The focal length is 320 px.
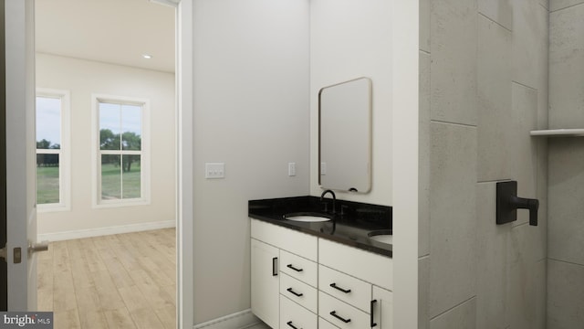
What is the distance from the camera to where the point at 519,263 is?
1.26m

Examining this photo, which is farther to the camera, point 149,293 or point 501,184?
point 149,293

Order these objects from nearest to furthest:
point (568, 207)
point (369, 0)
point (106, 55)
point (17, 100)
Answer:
point (17, 100) < point (568, 207) < point (369, 0) < point (106, 55)

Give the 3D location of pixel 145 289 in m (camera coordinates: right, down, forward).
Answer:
(-1.43, 1.22, 3.18)

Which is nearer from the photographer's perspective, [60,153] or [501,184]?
[501,184]

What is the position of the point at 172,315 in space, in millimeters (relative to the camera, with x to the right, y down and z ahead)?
(-968, 1228, 2643)

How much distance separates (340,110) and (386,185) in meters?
0.70

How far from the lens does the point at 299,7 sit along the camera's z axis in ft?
9.18

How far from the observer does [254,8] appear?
2.54 metres

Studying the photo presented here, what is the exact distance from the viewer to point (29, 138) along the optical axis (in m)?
1.18

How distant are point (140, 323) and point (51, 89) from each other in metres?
4.17

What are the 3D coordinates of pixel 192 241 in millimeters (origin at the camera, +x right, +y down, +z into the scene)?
(-684, 528, 2225)

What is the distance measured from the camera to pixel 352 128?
8.06ft

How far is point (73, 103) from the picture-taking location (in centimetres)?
506

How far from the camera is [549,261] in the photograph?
1416mm

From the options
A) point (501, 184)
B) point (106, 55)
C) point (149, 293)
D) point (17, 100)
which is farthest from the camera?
point (106, 55)

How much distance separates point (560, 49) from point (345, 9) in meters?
1.51

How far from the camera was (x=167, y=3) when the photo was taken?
7.00 feet

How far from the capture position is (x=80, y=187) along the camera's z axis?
5188 millimetres

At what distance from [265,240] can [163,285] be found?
158 cm

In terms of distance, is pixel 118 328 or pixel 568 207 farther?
pixel 118 328

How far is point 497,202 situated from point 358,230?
0.89 metres

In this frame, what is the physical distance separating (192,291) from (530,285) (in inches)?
75.3
